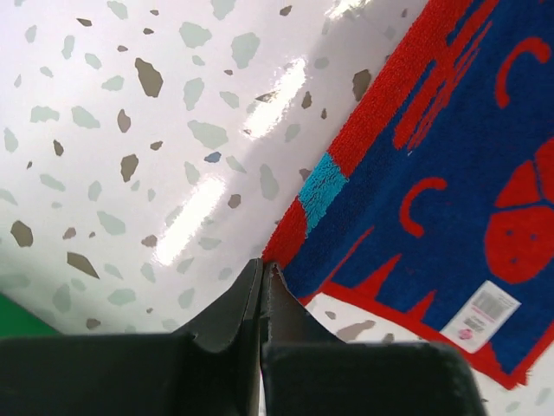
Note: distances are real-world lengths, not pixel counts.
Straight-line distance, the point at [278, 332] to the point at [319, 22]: 19.5 centimeters.
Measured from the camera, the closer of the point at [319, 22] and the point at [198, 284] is the point at [319, 22].
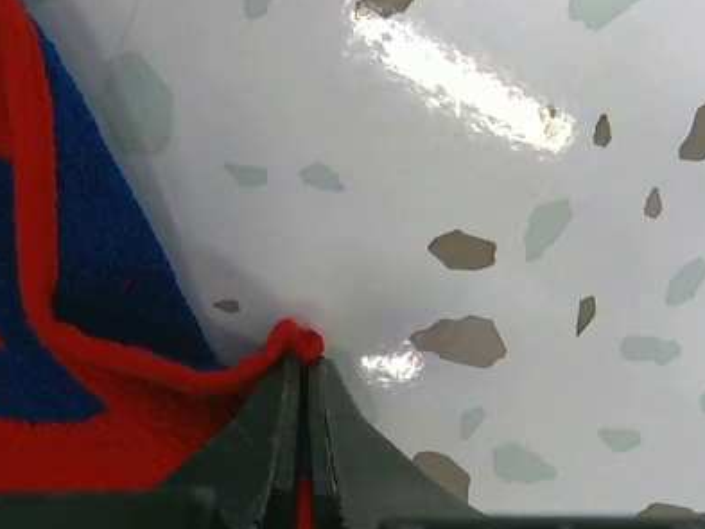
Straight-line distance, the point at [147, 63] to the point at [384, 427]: 9.2 centimeters.
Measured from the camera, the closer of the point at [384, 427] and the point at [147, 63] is the point at [147, 63].
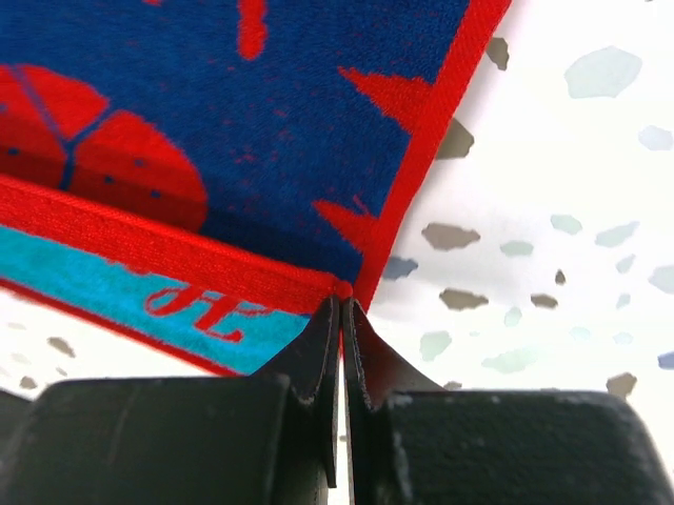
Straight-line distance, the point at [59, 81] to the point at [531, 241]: 18.5 centimeters.
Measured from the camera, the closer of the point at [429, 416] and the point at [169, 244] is the point at [429, 416].
